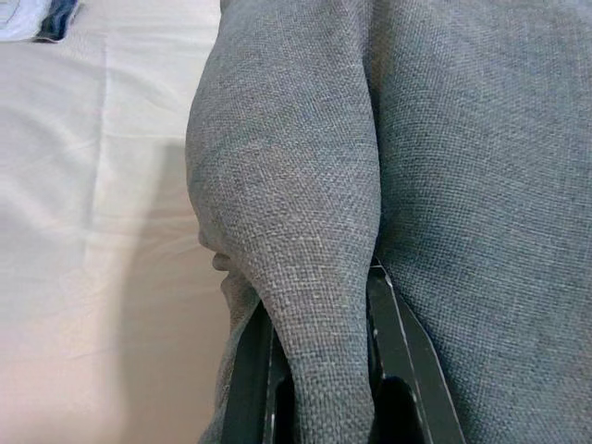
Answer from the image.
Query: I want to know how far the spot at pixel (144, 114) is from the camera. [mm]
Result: Roughly 387 mm
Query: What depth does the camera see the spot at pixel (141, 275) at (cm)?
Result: Roughly 25.8 cm
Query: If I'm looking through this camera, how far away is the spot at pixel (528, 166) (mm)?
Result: Roughly 93 mm
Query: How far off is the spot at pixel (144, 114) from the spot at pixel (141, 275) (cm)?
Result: Roughly 20.3 cm
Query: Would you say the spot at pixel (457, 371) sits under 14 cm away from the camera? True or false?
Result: True
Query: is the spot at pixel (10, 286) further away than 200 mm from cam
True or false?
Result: True
